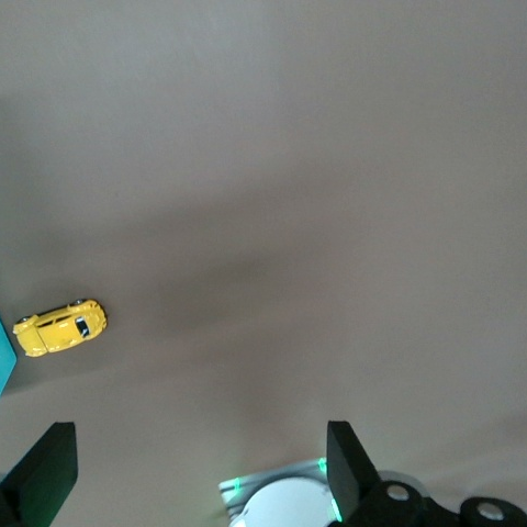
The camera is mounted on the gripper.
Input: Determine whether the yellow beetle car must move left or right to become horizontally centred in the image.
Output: right
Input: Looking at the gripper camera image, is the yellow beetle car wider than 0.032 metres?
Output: yes
